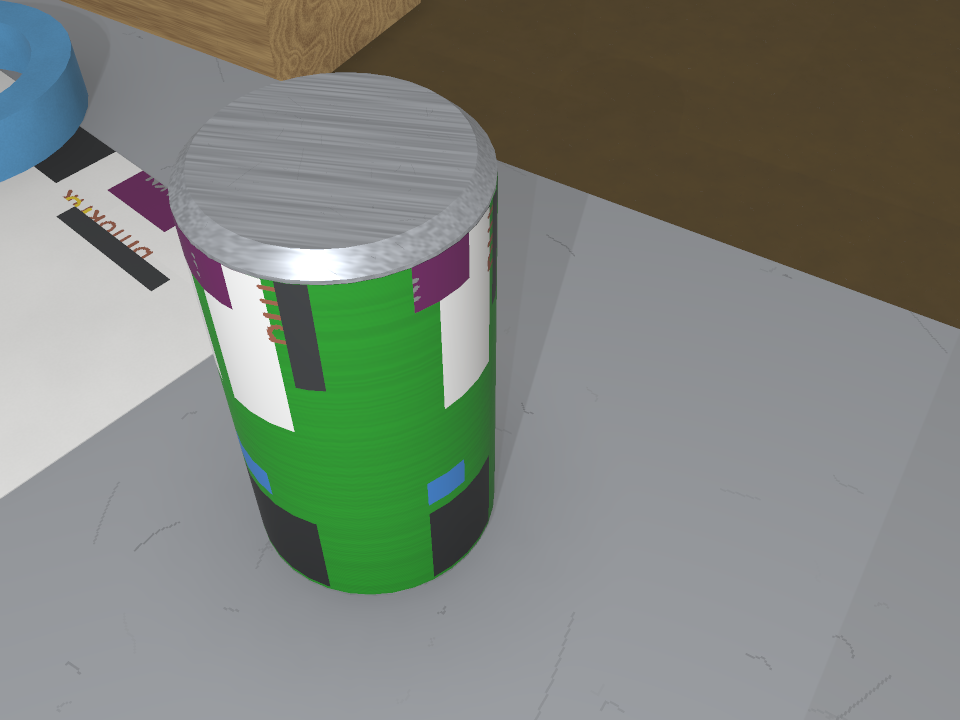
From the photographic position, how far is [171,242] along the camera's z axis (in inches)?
14.45

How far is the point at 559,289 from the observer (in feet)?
1.150

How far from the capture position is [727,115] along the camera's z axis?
5.445ft

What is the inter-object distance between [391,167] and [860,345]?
0.650ft

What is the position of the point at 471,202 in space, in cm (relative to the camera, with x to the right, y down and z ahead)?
(-0.2, -3.0, 19.4)

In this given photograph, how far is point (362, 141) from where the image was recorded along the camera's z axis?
20.4 cm

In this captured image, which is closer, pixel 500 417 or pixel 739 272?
pixel 500 417

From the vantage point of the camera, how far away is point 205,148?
0.203 metres

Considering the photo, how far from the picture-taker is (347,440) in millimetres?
217

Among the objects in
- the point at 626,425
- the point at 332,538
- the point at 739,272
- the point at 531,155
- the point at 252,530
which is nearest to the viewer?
the point at 332,538

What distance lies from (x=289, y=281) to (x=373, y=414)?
4.0 centimetres

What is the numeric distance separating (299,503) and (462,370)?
0.055 metres

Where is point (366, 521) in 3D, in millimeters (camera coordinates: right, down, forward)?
(-27, 38, 241)

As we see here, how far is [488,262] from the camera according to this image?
0.683ft

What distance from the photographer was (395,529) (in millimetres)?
245

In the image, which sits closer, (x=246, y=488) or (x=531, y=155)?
(x=246, y=488)

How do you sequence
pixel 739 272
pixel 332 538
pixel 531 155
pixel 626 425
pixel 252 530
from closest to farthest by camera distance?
pixel 332 538, pixel 252 530, pixel 626 425, pixel 739 272, pixel 531 155

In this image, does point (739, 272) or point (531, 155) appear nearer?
point (739, 272)

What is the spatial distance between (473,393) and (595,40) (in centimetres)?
170.4

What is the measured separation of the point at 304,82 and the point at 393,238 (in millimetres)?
55

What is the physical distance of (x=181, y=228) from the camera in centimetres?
19.2

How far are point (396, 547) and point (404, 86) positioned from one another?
4.36 inches

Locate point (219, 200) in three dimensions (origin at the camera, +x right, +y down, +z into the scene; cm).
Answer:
(-4.9, -3.0, 19.1)
